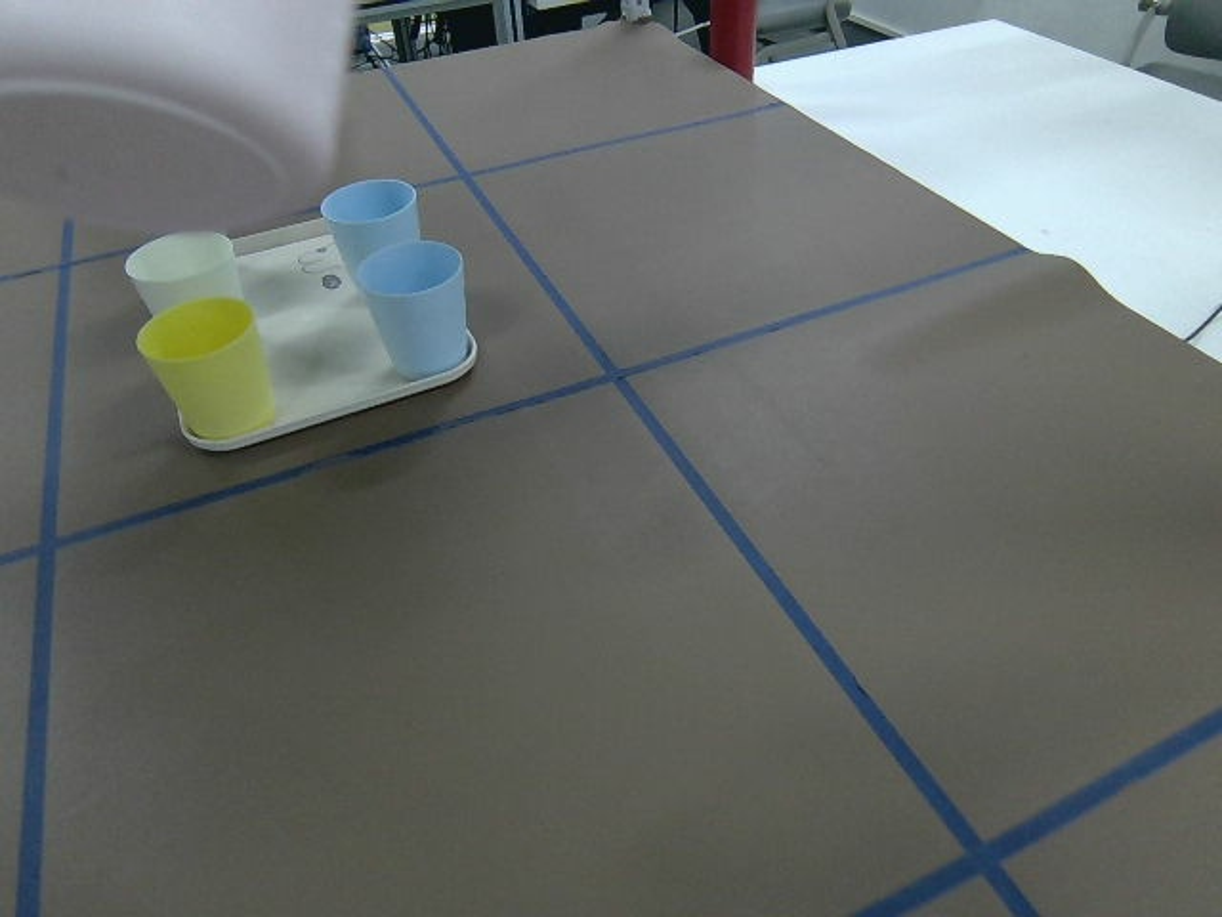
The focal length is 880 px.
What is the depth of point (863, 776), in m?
0.422
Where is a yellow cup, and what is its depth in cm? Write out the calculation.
Location: (201, 344)
Opposite edges: (186, 302), (230, 436)
Size in pixels = √((230 − 186)² + (436 − 302)²) = 141 px
Real size ≈ 9.8 cm
Depth = focal length × real size / size in pixels = 880 × 9.8 / 141 = 61.2 cm
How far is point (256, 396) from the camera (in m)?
0.616
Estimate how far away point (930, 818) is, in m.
0.405
